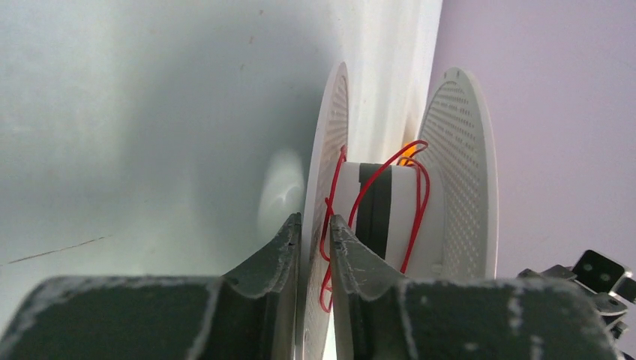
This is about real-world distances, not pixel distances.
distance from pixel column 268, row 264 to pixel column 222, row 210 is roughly 8.0cm
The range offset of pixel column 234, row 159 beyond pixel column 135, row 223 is 4.4cm.
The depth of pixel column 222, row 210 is 15.8cm.
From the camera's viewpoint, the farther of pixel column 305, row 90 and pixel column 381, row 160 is pixel column 381, row 160.
